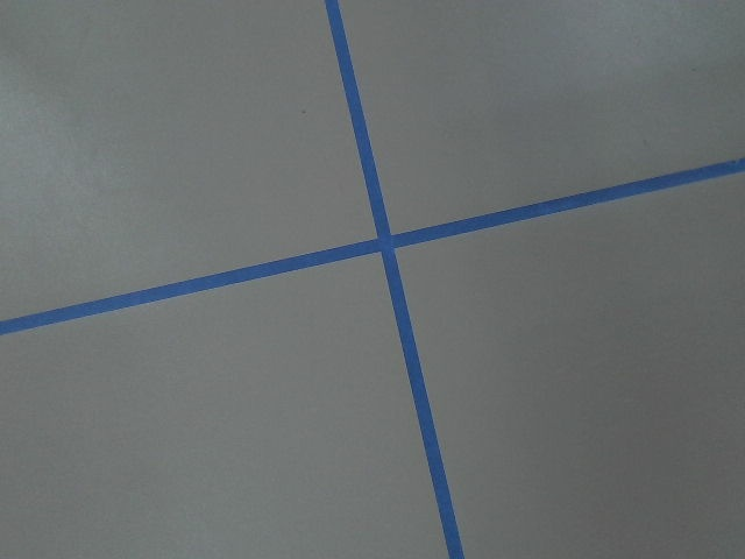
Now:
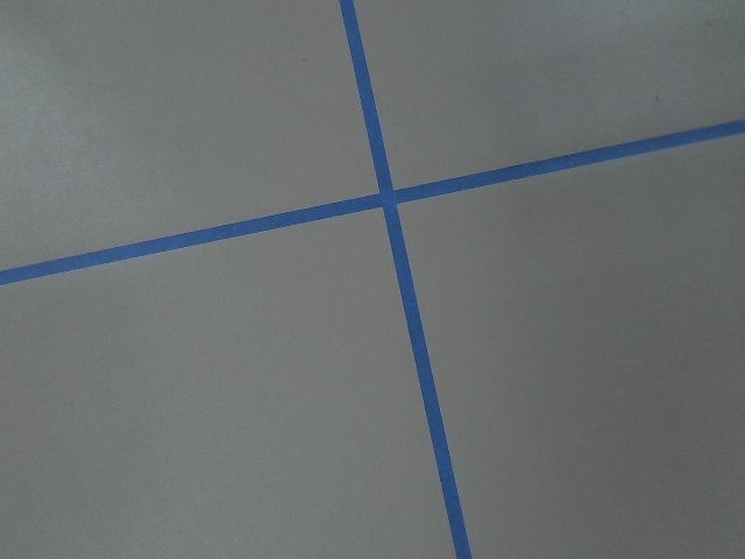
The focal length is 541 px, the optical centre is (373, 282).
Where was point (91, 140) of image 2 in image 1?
[100, 191]
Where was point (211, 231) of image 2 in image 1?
[215, 277]
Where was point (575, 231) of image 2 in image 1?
[568, 272]
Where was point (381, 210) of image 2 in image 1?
[379, 254]
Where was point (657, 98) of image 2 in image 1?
[644, 142]
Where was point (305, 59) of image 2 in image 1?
[305, 111]
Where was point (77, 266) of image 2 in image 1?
[87, 312]
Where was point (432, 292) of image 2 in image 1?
[430, 334]
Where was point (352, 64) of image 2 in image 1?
[349, 115]
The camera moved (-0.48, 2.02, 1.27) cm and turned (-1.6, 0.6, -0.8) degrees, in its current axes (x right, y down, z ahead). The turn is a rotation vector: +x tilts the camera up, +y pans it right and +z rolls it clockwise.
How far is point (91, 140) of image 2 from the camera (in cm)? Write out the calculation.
In image 1: (100, 191)
Lens distortion: small
Corrected for the turn = (100, 191) rotated by (1.6, -0.6, 0.8) degrees = (93, 171)
Parallax in y = 171 - 140 = 31 px
Pixels from centre = 171 - 282 = -111 px
Depth = (focal length * move down - pixels from centre * move ahead) / parallax = (541 * 2.02 - (-111) * 1.27) / 31 = (1092.82 - (-140.97)) / 31 = 1233.79 / 31 = 39.8 cm
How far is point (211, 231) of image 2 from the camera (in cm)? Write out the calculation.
In image 1: (215, 277)
Lens distortion: small
Corrected for the turn = (215, 277) rotated by (1.6, -0.6, 0.8) degrees = (209, 260)
Parallax in y = 260 - 231 = 29 px
Pixels from centre = 260 - 282 = -22 px
Depth = (focal length * move down - pixels from centre * move ahead) / parallax = (541 * 2.02 - (-22) * 1.27) / 29 = (1092.82 - (-27.94)) / 29 = 1120.76 / 29 = 38.6 cm
